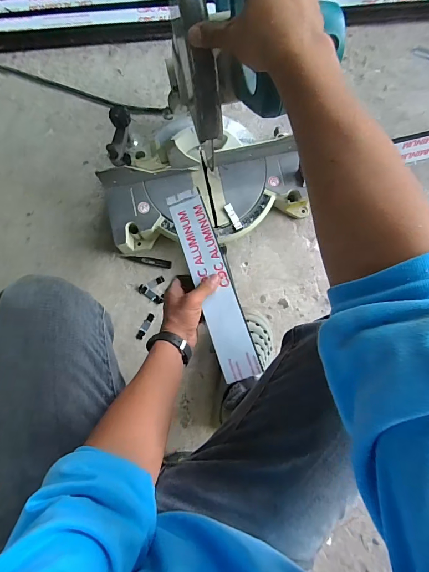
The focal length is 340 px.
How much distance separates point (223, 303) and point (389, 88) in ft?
2.52

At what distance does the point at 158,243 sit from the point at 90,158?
0.948ft

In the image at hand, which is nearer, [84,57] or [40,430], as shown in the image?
[40,430]

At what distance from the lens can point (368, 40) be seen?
2.865 ft

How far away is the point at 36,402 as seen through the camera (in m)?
0.39

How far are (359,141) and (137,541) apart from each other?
0.36 meters

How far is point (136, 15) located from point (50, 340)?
86.5 cm

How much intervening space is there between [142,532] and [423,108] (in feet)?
3.49

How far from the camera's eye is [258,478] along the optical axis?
352 millimetres

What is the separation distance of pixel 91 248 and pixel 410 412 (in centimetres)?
77.1

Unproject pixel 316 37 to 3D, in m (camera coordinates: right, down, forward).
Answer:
(0.084, -0.205, 0.277)

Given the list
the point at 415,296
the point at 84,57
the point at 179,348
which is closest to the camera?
the point at 415,296

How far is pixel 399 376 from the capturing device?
0.577ft

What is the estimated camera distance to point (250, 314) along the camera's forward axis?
0.75m

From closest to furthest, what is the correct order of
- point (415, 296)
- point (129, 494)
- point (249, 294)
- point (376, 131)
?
point (415, 296) < point (376, 131) < point (129, 494) < point (249, 294)

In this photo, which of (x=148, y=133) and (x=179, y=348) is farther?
(x=148, y=133)

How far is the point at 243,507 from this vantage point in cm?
36.0

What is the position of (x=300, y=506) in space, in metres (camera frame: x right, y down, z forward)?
(0.086, 0.221, 0.338)

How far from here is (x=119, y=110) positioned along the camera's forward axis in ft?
2.10

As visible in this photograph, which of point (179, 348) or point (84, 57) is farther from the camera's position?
point (84, 57)

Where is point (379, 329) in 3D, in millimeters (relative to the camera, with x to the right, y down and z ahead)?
(94, 25, 191)

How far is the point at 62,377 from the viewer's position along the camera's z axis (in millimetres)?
406

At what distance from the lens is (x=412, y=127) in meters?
0.85
